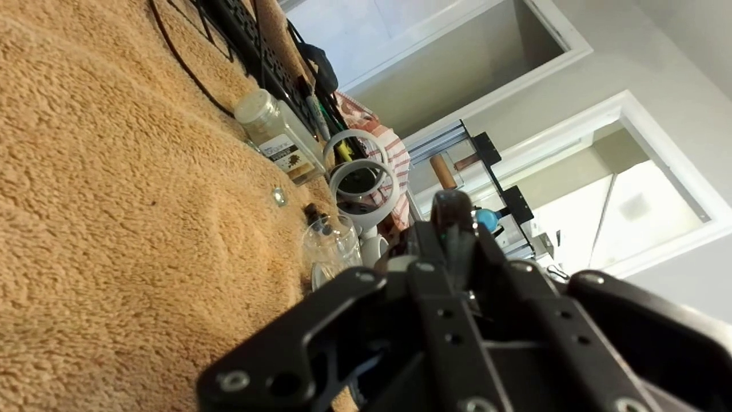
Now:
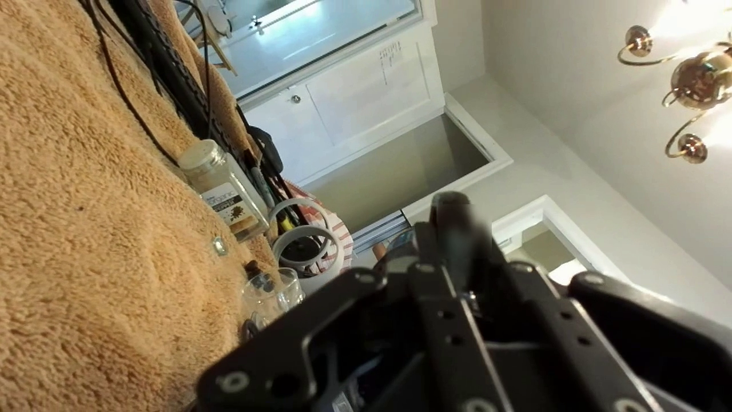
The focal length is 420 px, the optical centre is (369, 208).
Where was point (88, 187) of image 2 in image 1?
[157, 176]
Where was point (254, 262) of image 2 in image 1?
[312, 204]
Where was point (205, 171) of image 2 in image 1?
[261, 123]
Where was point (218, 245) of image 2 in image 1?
[278, 196]
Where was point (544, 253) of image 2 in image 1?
[616, 151]
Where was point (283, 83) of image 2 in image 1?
out of view
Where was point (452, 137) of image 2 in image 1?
[523, 22]
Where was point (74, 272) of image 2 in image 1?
[156, 274]
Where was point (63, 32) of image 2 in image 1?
[112, 0]
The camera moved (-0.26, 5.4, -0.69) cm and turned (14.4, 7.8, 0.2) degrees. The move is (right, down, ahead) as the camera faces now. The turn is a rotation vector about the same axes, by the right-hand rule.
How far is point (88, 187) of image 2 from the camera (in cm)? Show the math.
In image 1: (157, 176)
Lens distortion: small
Without the rotation = (157, 176) rotated by (-14.4, -7.8, -0.2) degrees = (76, 285)
Parallax in y = 285 - 187 = 98 px
Pixels from centre = 285 - 208 = 77 px
Depth = (focal length × move down - pixels from centre × move ahead) / parallax = (420 × 5.4 - 77 × (-0.69)) / 98 = (2268 - (-53.13)) / 98 = 2321.13 / 98 = 23.7 cm
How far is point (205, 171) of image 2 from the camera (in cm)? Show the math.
In image 1: (261, 123)
Lens distortion: small
Without the rotation = (261, 123) rotated by (-14.4, -7.8, -0.2) degrees = (200, 229)
Parallax in y = 229 - 171 = 58 px
Pixels from centre = 229 - 208 = 21 px
Depth = (focal length × move down - pixels from centre × move ahead) / parallax = (420 × 5.4 - 21 × (-0.69)) / 58 = (2268 - (-14.49)) / 58 = 2282.49 / 58 = 39.4 cm
